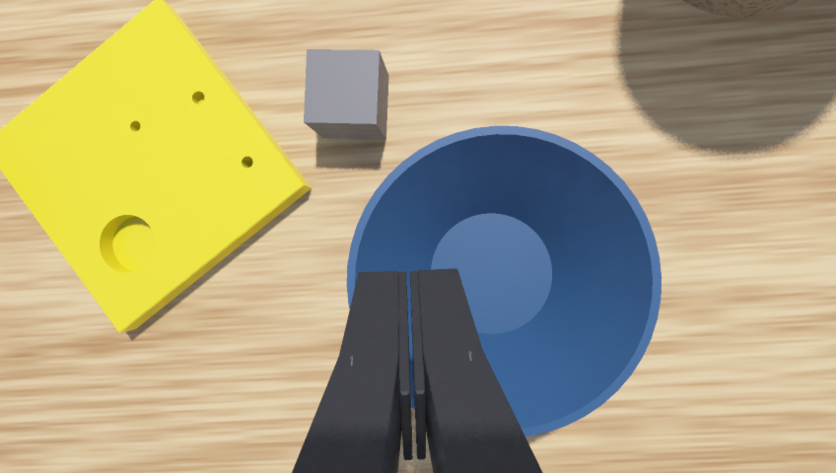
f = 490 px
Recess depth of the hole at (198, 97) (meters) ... 0.005 meters
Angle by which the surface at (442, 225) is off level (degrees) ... 58 degrees
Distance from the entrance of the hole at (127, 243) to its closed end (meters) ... 0.008 meters
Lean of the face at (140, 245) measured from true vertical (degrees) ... 90 degrees
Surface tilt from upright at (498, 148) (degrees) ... 28 degrees
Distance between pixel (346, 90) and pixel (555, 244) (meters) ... 0.097 meters
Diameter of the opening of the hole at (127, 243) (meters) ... 0.024 meters
